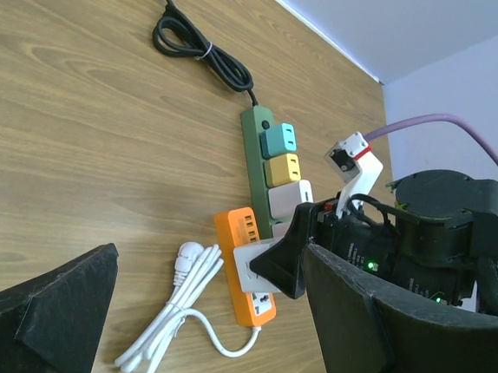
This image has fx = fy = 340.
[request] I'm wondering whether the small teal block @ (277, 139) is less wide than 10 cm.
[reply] yes
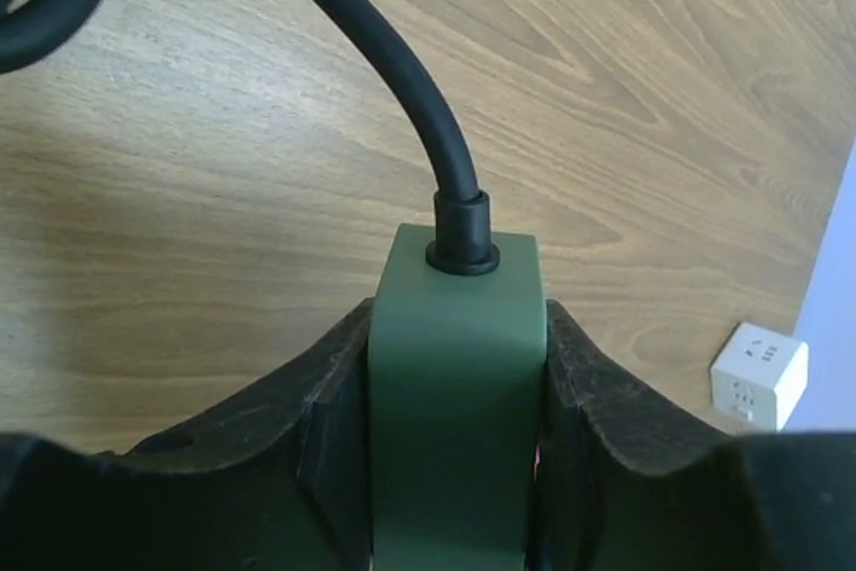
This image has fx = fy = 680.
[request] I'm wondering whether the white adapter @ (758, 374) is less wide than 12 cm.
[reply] yes
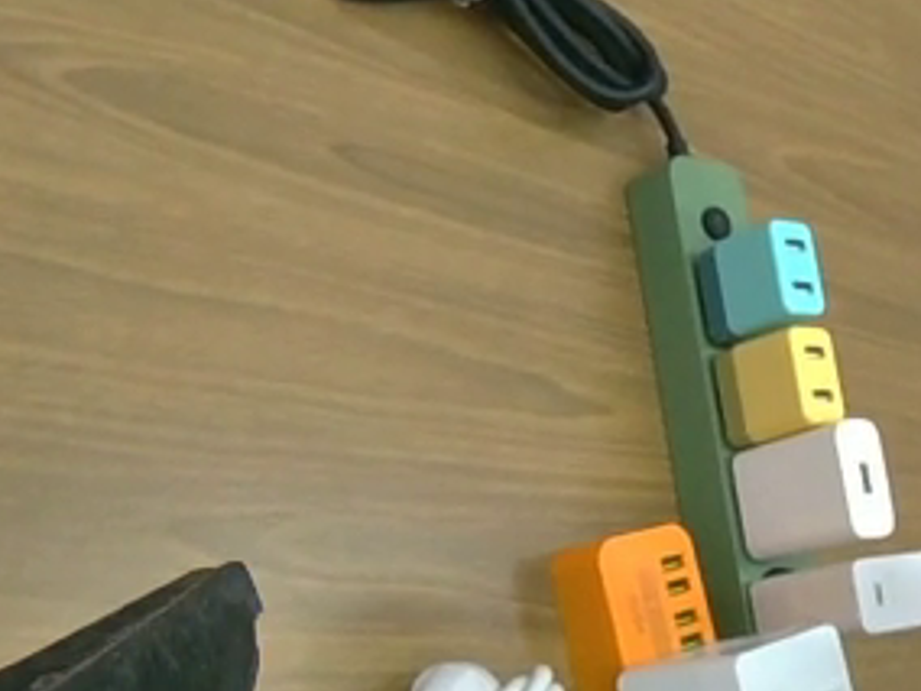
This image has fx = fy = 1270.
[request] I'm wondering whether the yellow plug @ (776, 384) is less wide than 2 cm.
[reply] no
